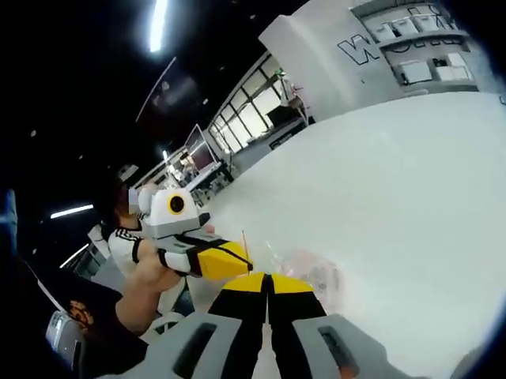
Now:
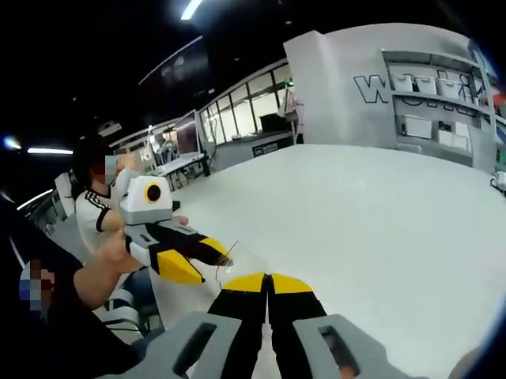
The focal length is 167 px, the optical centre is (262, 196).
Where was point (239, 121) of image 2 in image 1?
[248, 125]
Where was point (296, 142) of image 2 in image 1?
[308, 126]
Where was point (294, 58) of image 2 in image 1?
[274, 48]
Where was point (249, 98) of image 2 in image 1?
[250, 100]
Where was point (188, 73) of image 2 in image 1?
[179, 96]
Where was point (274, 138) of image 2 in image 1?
[287, 129]
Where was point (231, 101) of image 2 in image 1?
[234, 109]
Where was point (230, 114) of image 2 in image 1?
[237, 121]
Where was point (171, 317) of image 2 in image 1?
hidden
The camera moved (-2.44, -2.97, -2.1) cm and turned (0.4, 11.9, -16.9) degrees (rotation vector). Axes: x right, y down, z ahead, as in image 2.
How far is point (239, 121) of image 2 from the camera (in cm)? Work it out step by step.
In image 1: (248, 125)
Lens distortion: too large to triangulate
Depth by eye ≈ 477.6 cm
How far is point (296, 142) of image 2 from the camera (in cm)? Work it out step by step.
In image 1: (308, 126)
Lens distortion: too large to triangulate
Depth by eye ≈ 286.8 cm
